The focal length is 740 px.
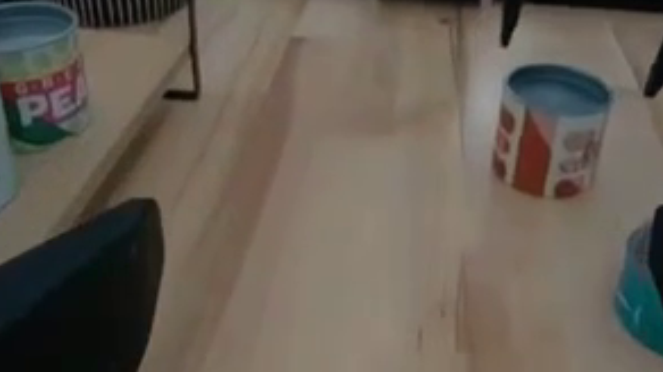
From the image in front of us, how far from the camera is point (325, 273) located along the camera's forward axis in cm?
37.9

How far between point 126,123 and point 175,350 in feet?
0.451

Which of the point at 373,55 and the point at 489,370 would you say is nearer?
the point at 489,370

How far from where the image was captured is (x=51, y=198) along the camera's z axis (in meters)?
0.351

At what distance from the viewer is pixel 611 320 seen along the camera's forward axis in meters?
0.354

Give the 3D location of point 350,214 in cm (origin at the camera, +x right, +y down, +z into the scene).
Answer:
(1.1, 1.5, 41.8)

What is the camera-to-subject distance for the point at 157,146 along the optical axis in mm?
472

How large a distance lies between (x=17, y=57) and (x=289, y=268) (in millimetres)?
168

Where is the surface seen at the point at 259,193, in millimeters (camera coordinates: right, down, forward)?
(-41, 4, 432)

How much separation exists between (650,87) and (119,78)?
31.1 centimetres

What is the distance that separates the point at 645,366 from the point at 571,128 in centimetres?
13.2

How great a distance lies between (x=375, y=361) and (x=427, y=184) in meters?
0.140

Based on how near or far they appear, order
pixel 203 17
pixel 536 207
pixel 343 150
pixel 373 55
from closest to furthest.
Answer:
pixel 536 207 < pixel 343 150 < pixel 373 55 < pixel 203 17

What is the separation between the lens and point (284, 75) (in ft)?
1.827

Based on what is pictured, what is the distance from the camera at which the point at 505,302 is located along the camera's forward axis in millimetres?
364

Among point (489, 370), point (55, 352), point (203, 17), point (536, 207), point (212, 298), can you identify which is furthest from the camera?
point (203, 17)

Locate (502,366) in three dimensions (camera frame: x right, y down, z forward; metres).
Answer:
(0.076, 0.079, 0.331)

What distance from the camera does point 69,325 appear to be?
0.079 metres

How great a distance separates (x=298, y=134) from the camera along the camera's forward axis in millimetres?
486

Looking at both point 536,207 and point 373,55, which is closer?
point 536,207

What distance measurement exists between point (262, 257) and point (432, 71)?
0.810ft

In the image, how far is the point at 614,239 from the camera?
0.405 metres

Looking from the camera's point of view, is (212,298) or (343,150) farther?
(343,150)
